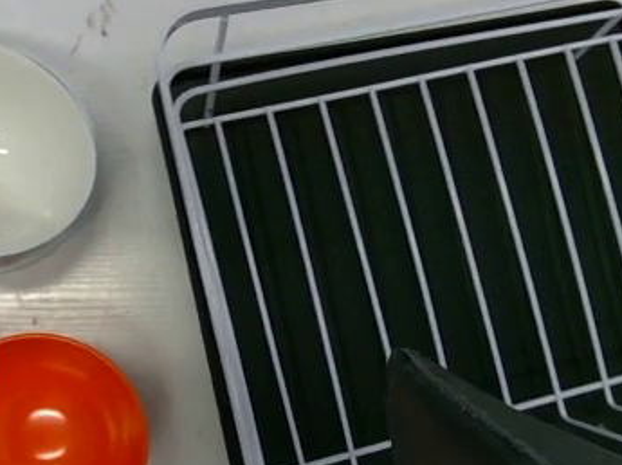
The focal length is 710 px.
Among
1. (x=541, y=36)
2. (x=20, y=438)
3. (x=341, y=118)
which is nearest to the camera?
(x=20, y=438)

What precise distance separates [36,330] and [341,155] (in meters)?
0.20

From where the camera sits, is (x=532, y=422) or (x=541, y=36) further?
(x=541, y=36)

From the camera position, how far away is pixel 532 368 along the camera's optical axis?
407 mm

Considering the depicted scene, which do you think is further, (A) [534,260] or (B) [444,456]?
(A) [534,260]

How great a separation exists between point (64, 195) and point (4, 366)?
0.309ft

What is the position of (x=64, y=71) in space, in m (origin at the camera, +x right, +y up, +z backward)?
(-0.148, 0.097, -0.413)

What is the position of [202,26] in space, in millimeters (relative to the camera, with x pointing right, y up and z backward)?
(-68, 127, -440)

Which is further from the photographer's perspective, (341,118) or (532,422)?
(341,118)

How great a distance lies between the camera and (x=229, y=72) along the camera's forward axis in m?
0.40

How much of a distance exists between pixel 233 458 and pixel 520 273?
0.624ft

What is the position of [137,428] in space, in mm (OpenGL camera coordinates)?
(-89, -101, -350)

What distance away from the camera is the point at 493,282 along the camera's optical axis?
409mm

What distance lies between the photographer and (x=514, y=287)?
411mm

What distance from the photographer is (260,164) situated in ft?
1.27

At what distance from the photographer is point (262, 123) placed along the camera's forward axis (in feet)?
1.29

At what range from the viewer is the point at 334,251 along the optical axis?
1.279 ft

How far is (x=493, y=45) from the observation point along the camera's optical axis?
43.7 centimetres

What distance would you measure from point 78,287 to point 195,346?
77mm

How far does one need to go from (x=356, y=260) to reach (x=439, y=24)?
0.604 ft

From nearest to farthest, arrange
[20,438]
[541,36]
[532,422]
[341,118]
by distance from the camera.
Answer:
[532,422] < [20,438] < [341,118] < [541,36]

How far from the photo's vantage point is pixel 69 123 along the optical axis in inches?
13.92

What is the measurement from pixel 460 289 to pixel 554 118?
117 millimetres
